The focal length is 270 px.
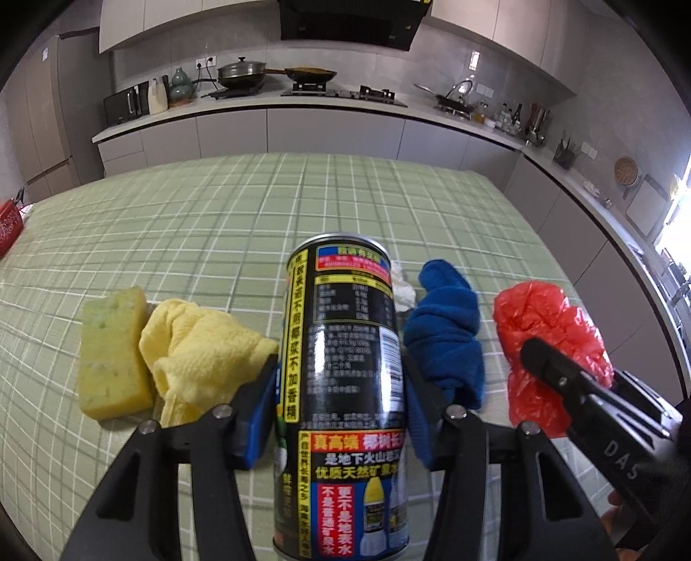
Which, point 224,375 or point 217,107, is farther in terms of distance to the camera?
point 217,107

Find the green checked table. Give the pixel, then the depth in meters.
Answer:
(182,242), 0.235 meters

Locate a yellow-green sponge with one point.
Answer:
[112,349]

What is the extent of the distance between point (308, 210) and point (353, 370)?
233mm

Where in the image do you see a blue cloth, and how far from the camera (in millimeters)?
[444, 337], 149 millimeters

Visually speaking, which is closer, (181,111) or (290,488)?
(290,488)

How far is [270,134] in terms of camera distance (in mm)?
1222

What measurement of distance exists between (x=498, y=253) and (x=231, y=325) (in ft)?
0.968

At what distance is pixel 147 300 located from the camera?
186mm

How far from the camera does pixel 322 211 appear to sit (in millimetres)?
285

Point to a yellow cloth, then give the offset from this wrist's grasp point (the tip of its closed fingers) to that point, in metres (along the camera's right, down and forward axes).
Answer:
(194, 349), offset (-0.072, -0.007, -0.014)

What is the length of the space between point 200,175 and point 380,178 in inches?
10.69

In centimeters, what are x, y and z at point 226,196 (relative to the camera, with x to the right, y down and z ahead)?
(-14.0, -12.3, 29.5)

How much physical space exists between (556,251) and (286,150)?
1627 mm

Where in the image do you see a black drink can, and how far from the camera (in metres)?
(343, 389), 0.081 metres

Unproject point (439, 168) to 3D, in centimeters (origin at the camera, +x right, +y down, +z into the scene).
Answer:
(18.8, -23.1, 42.3)

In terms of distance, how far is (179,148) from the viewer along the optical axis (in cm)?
119.4

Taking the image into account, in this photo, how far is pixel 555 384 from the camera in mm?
82

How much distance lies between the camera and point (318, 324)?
0.094 metres

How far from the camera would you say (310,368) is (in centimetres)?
8.6

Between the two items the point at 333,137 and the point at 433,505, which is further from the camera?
the point at 333,137

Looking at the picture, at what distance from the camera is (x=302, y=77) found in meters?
1.150
